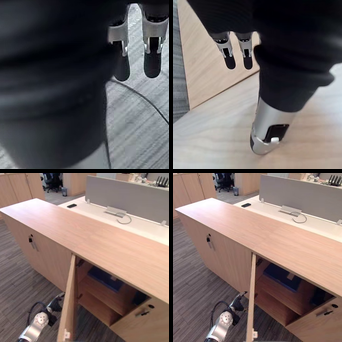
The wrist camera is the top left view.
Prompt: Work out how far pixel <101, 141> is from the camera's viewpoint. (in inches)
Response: Pixel <101, 141> sits about 2.6 in away.

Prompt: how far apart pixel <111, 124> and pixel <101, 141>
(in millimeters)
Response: Looks like 587 mm.

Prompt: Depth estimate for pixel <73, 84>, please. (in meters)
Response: I'd estimate 0.051 m.

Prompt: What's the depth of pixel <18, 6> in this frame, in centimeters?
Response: 4.6 cm.

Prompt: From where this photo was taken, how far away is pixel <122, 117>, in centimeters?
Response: The camera is 63.4 cm from pixel <122, 117>.

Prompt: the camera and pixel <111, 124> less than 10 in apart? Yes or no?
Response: No.

